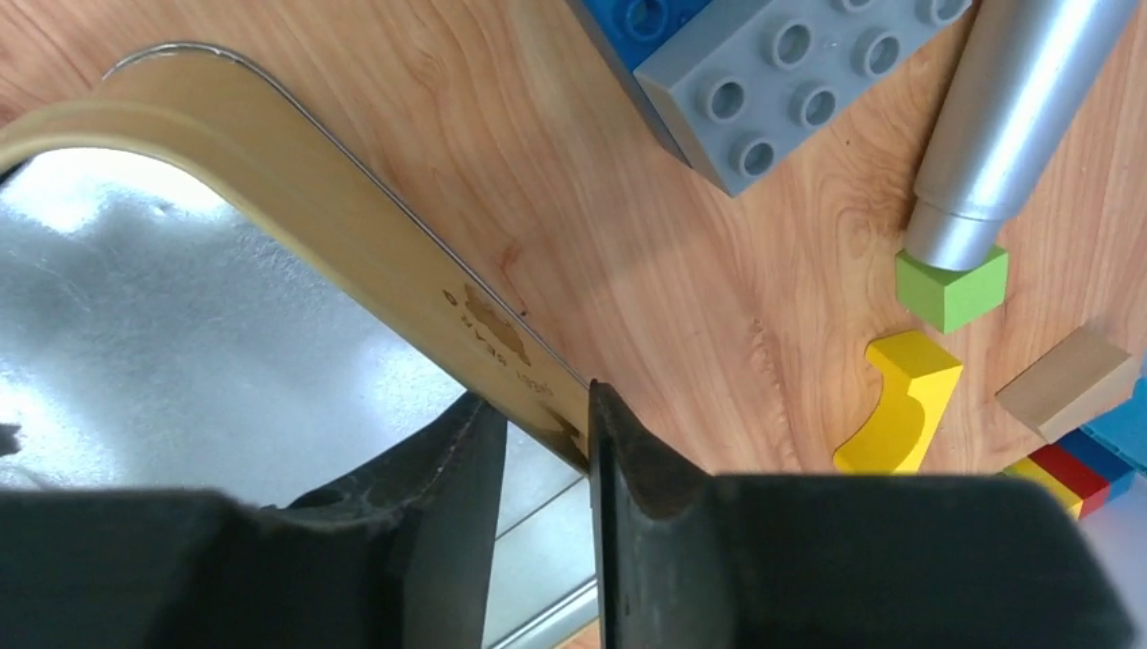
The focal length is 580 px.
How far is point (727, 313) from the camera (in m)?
0.206
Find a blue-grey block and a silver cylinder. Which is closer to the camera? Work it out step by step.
Blue-grey block: at (754, 75), depth: about 11.6 cm
Silver cylinder: at (1040, 41), depth: about 14.7 cm
Comparison: 11.6 < 14.7
Closer: blue-grey block
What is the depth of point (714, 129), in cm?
11.9
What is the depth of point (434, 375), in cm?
17.5
